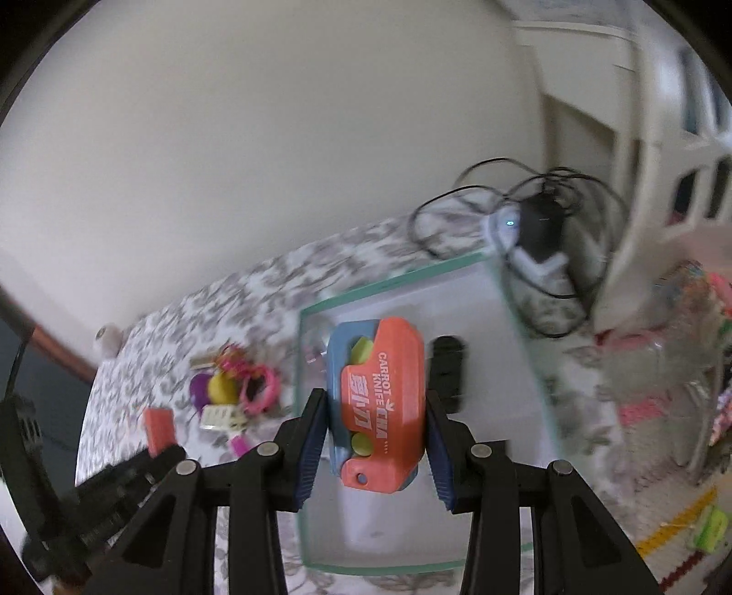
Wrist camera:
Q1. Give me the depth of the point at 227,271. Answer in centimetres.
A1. 55.4 cm.

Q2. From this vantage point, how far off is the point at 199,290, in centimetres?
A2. 54.8 cm.

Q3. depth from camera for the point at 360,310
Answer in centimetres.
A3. 34.4 cm.

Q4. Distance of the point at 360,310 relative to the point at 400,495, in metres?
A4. 0.215 m.

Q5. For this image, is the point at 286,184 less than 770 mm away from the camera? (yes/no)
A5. Yes.

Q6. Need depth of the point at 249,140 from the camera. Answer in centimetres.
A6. 34.4 cm.

